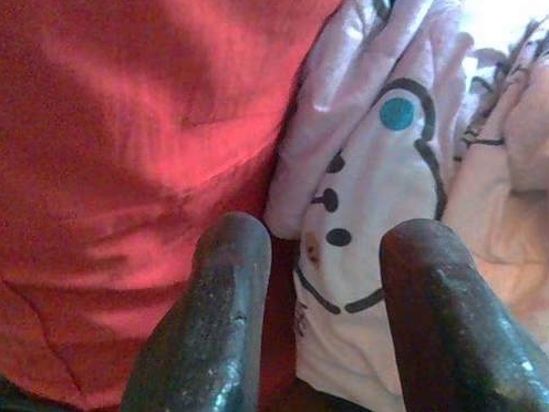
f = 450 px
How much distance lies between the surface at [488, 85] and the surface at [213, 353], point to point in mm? 366mm
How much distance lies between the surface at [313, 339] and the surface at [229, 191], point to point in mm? 187mm
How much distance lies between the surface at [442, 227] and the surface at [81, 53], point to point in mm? 143mm
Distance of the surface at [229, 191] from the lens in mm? 341mm
